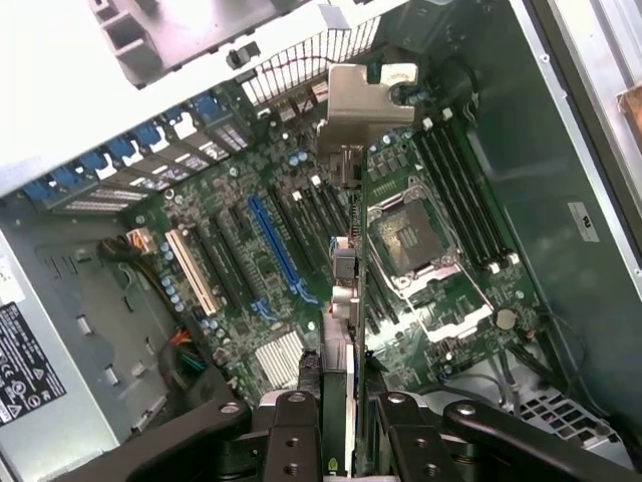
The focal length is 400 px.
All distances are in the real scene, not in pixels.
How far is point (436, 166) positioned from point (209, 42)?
249 millimetres

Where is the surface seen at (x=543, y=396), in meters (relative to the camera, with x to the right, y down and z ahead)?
(0.224, 0.151, 0.393)

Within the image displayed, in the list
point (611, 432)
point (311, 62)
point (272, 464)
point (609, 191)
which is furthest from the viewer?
point (611, 432)

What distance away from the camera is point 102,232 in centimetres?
33.4

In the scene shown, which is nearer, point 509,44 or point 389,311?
point 509,44

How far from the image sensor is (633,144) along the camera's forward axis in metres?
0.399

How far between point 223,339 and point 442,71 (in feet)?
1.055

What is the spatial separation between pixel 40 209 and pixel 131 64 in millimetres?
171

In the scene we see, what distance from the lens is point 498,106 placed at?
0.298m

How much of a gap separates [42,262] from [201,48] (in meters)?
0.247

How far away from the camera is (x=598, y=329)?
30.8 cm

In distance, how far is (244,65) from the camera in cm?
22.2

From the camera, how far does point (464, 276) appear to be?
37.8 cm

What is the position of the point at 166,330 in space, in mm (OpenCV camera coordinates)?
(-140, 77, 357)

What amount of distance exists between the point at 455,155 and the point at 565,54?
0.150 metres

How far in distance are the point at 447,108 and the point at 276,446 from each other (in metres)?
0.338

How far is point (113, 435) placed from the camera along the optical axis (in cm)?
23.9

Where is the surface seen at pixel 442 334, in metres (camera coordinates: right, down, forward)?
(0.104, 0.076, 0.334)

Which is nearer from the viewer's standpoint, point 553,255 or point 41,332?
point 41,332

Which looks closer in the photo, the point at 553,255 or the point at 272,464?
the point at 272,464

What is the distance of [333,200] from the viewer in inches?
14.64

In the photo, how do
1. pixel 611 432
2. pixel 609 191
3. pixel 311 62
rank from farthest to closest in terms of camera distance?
1. pixel 611 432
2. pixel 311 62
3. pixel 609 191

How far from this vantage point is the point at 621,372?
305 mm
